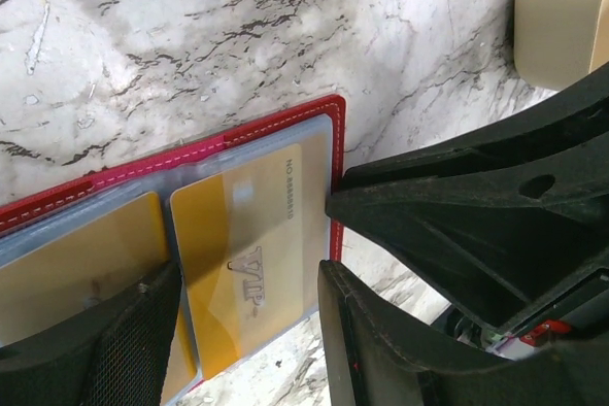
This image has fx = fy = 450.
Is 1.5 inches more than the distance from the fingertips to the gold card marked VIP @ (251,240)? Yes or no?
yes
